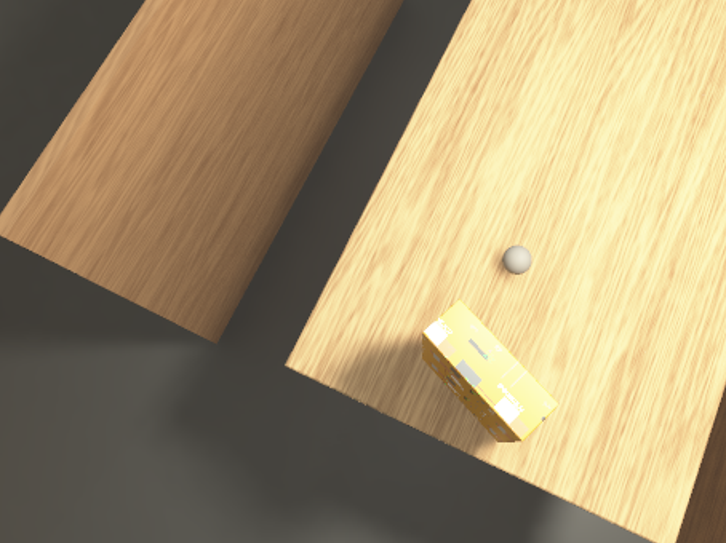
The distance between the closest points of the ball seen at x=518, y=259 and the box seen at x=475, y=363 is 11.1cm.
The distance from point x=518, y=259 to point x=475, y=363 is 25.6cm.
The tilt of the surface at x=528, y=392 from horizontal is 0°.
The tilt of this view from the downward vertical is 14°.
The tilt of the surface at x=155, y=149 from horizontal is 90°.
